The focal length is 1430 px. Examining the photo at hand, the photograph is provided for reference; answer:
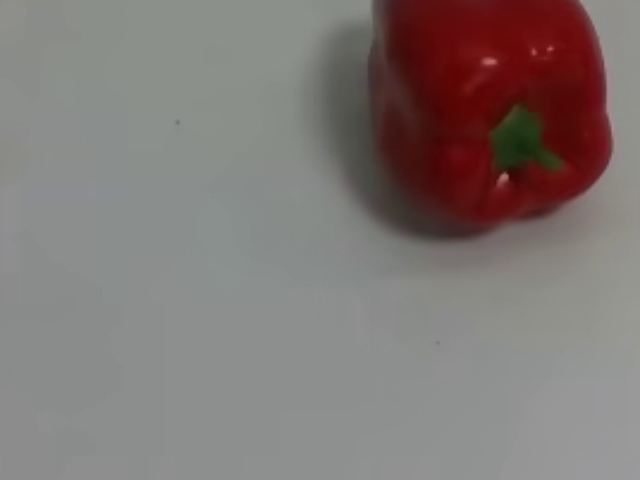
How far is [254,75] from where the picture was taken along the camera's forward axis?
0.490 meters

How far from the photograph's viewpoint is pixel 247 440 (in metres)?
0.413

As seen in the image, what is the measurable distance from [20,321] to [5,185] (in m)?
0.051

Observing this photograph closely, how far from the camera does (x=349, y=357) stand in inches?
16.87

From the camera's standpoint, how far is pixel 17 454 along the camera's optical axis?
1.352 feet

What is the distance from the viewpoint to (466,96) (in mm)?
417

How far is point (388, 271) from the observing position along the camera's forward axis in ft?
1.460

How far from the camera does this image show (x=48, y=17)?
0.505 meters

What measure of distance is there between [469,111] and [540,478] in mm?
107

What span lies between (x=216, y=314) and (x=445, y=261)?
7.2cm

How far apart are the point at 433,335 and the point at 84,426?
103 millimetres

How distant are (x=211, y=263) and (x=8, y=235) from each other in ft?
0.207

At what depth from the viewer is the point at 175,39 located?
1.637 ft

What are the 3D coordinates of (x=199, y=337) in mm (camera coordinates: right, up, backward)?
(-35, -29, -432)

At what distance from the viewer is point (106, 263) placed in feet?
1.466

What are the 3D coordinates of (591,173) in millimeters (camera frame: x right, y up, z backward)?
(84, 20, -439)

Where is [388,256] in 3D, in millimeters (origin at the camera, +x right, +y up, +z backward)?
(21, -5, -448)

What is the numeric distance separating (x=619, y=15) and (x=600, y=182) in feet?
0.250
